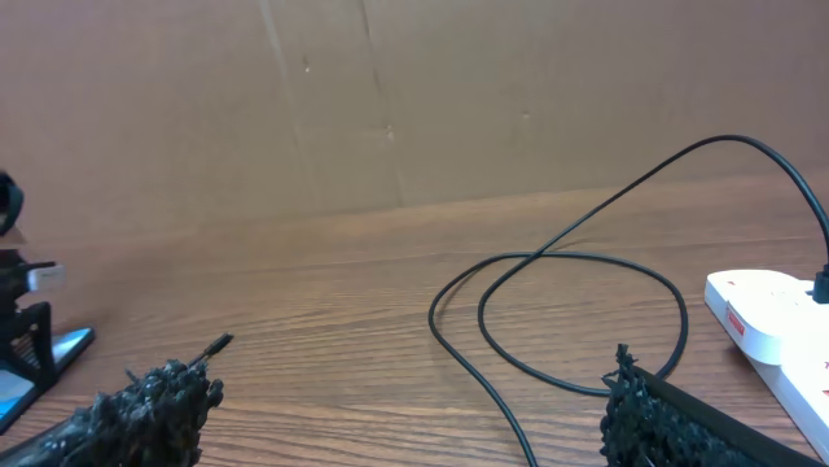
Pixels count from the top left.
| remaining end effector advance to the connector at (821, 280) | 145 millimeters |
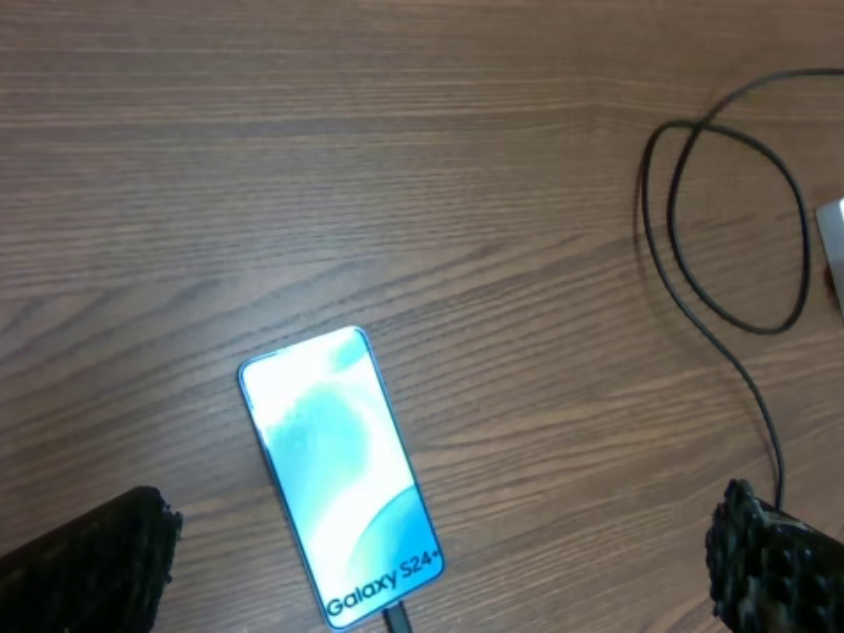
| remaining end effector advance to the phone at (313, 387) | 203 millimeters |
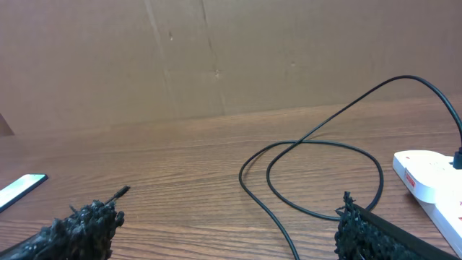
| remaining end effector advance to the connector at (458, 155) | 146 millimeters |
